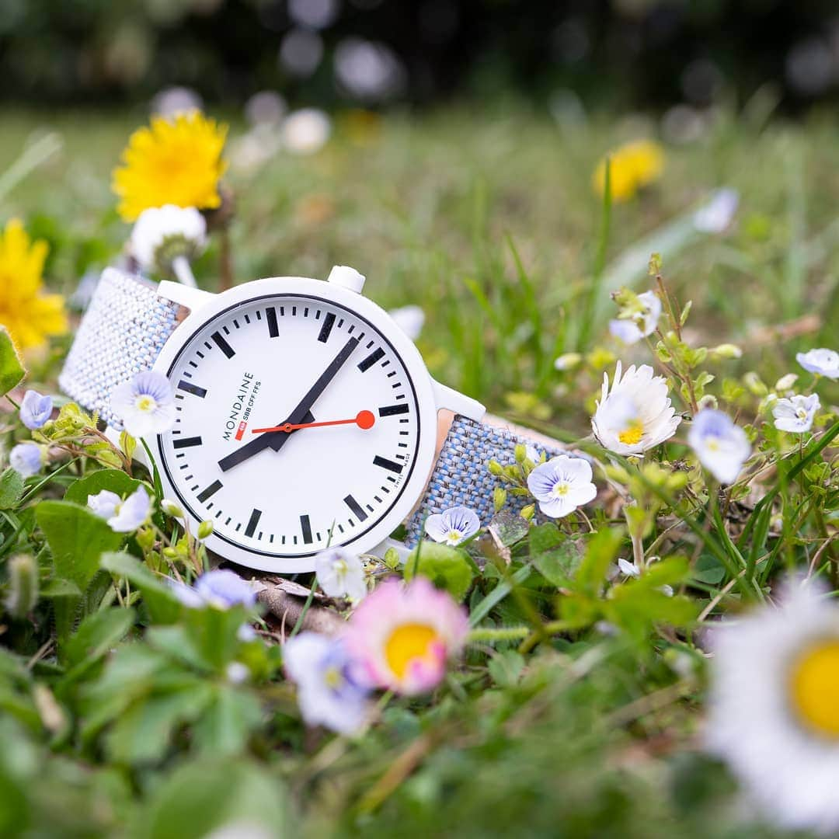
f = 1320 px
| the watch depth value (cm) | 18 |
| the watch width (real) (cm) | 4 |
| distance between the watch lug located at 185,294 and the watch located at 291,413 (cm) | 2 |
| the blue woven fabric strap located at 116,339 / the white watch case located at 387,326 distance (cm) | 4 |
